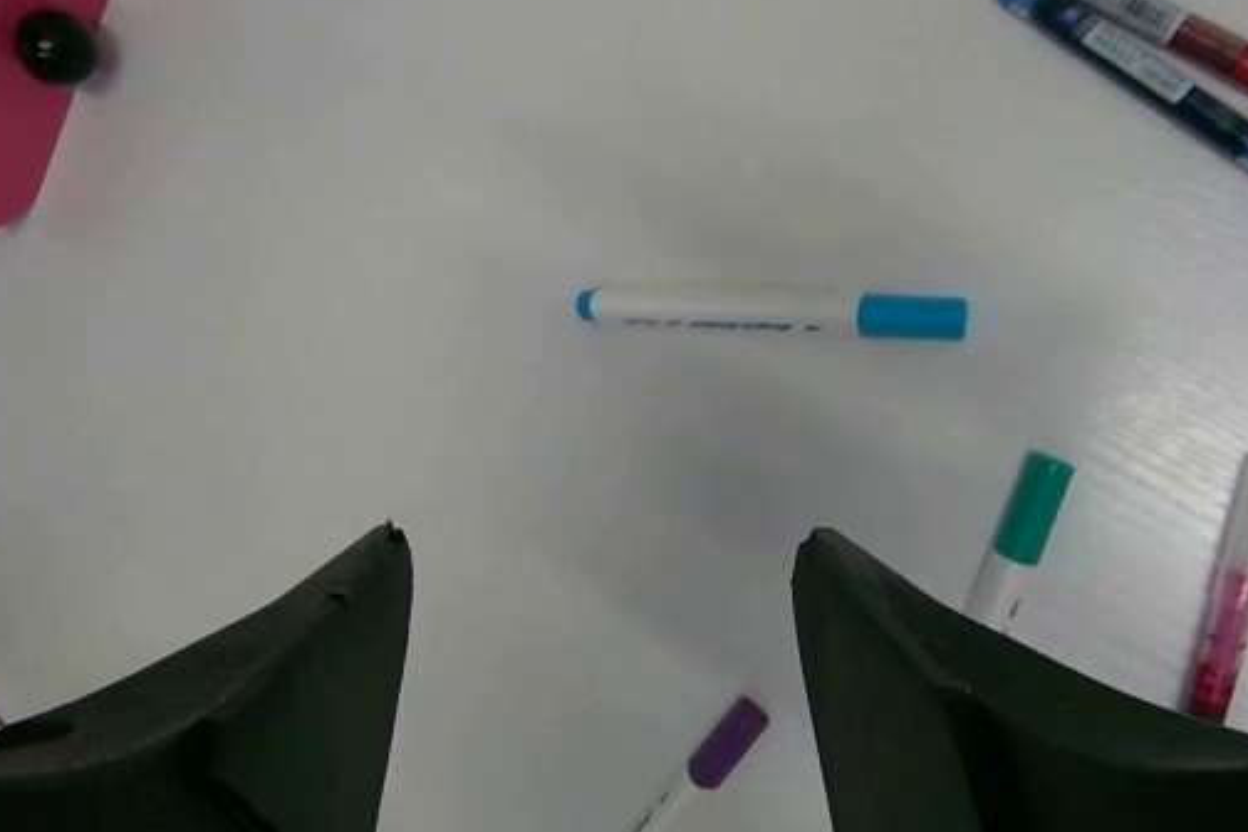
<question>I'm curious how wide the black knob @ 53,43 is. A rough figure will do.</question>
<answer>30 millimetres</answer>
<question>How far does the camera sit from the black knob @ 53,43? A rough figure will do.</question>
<answer>386 millimetres</answer>
